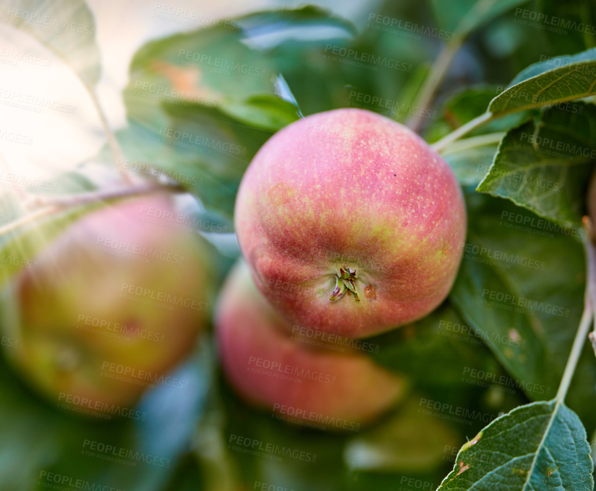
Operator: How far should the jaws open to grab the green leaf located at <521, 290>?
Robot: approximately 4.5 cm
Operator: Width across the red apple located at <351, 224>, please.
Robot: approximately 6.7 cm
Operator: As seen in the photo, which lies farther from the camera: the red apple located at <351, 224> or the leaf stem located at <109, 134>?
Robot: the leaf stem
